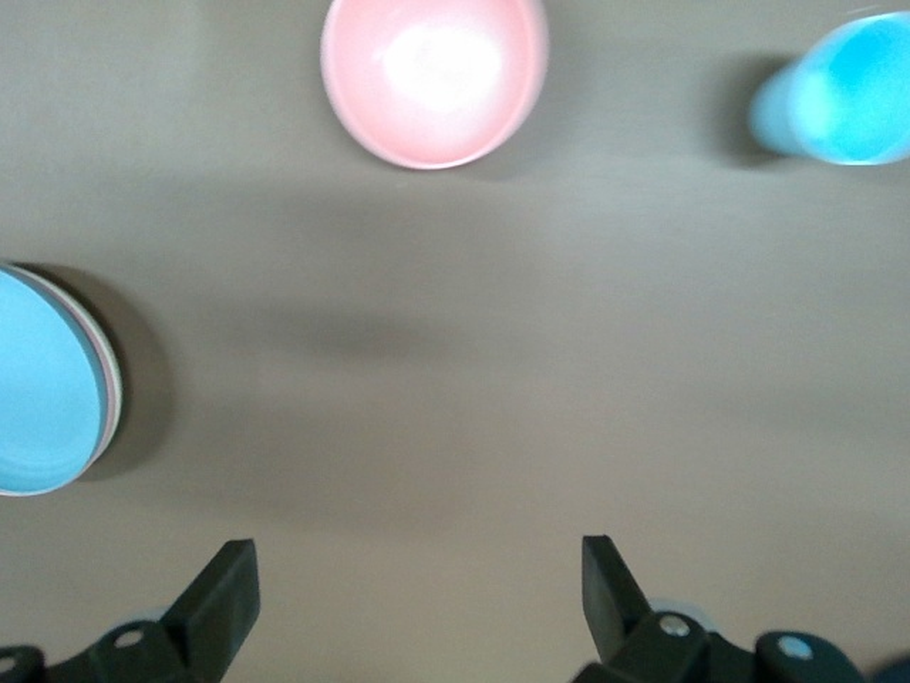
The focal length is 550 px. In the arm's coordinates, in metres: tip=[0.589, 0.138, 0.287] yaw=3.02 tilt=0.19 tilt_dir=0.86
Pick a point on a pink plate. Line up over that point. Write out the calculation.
Pink plate: at (431, 78)
Going straight down, the gripper lands at: (479, 320)
Error right in the image: about -0.031 m
Error up in the image: about 0.177 m
Image right, in the arm's axes = (cos(yaw), sin(yaw)) = (cos(3.02), sin(3.02)) = (-0.993, 0.121)
Image up, in the arm's axes = (-sin(yaw), cos(yaw)) = (-0.121, -0.993)
Move = error right * image right + error up * image up = -0.031 * (-0.993, 0.121) + 0.177 * (-0.121, -0.993) = (0.009, -0.180) m
Goal = tip + move = (0.589, 0.138) + (0.009, -0.180) = (0.598, -0.042) m
Length of the move = sqrt(0.009^2 + (-0.180)^2) = 0.180 m
Already lined up (within 0.02 m)? 0.180 >= 0.02, so no
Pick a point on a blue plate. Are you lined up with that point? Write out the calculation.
Blue plate: at (51, 373)
Going straight down, the gripper lands at: (479, 320)
Error right in the image: about -0.351 m
Error up in the image: about -0.038 m
Image right, in the arm's axes = (cos(yaw), sin(yaw)) = (cos(3.02), sin(3.02)) = (-0.993, 0.121)
Image up, in the arm's axes = (-sin(yaw), cos(yaw)) = (-0.121, -0.993)
Move = error right * image right + error up * image up = -0.351 * (-0.993, 0.121) + (-0.038) * (-0.121, -0.993) = (0.353, -0.005) m
Goal = tip + move = (0.589, 0.138) + (0.353, -0.005) = (0.942, 0.133) m
Length of the move = sqrt(0.353^2 + (-0.005)^2) = 0.353 m
Lined up (within 0.02 m)? 0.353 >= 0.02, so no
